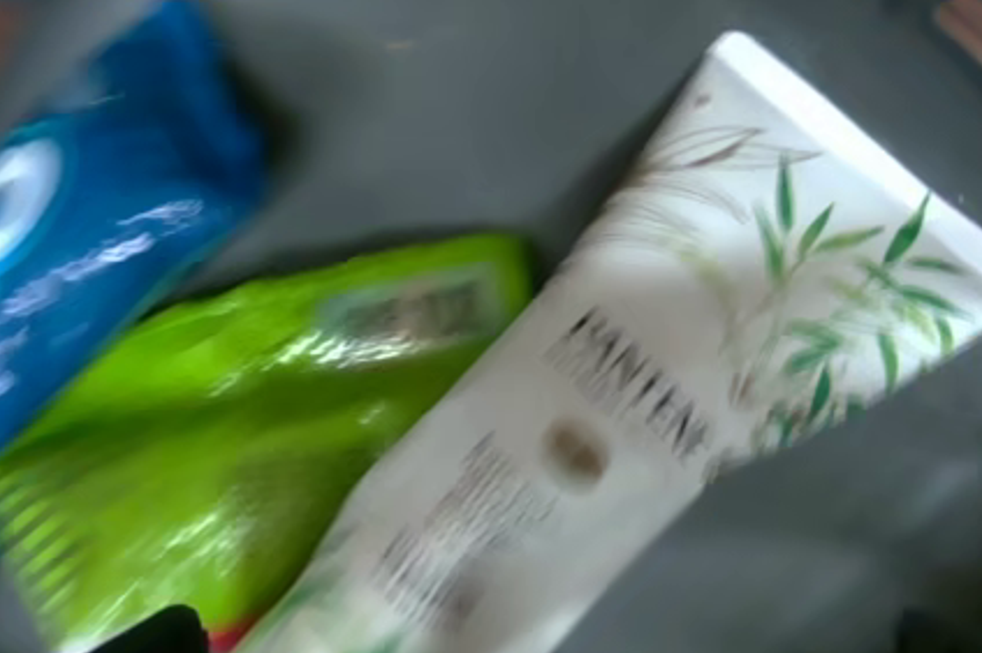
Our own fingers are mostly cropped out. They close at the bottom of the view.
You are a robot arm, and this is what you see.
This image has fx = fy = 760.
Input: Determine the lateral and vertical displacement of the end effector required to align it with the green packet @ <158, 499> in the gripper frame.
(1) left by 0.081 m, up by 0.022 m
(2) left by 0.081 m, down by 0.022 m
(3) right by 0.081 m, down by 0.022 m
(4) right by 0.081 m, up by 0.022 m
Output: 2
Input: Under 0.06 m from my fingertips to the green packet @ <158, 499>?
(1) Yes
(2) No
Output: 2
